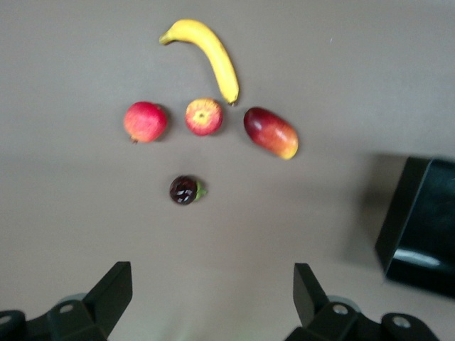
- left/right shift for the apple at (204,111): left by 1.4 inches
- the apple at (204,111) forward offset from fingertips along the gripper's axis: 13.9 inches
- the apple at (204,111) above/below tool axis (wrist cam): up by 5.7 inches
